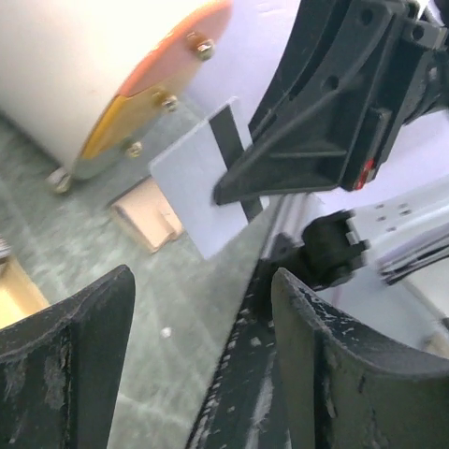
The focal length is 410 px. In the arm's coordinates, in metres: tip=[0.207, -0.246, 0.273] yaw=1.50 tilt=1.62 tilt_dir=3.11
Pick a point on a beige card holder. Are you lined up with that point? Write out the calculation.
Beige card holder: at (143, 212)
Going straight down, the gripper lands at: (0, 436)
Error right in the image ≈ 0.072 m
Error up in the image ≈ 0.266 m
Image right, in the arm's axes = (cos(yaw), sin(yaw)) = (cos(1.50), sin(1.50)) = (0.071, 0.997)
Image up, in the arm's axes = (-sin(yaw), cos(yaw)) = (-0.997, 0.071)
Move = error right × image right + error up × image up = 0.072 × (0.071, 0.997) + 0.266 × (-0.997, 0.071) = (-0.260, 0.091) m
Target = tip + move = (0.207, -0.246) + (-0.260, 0.091) = (-0.053, -0.155) m
Length of the move = √((-0.260)² + 0.091²) = 0.275 m
Lined up (within 0.02 m)? 0.275 ≥ 0.02, so no
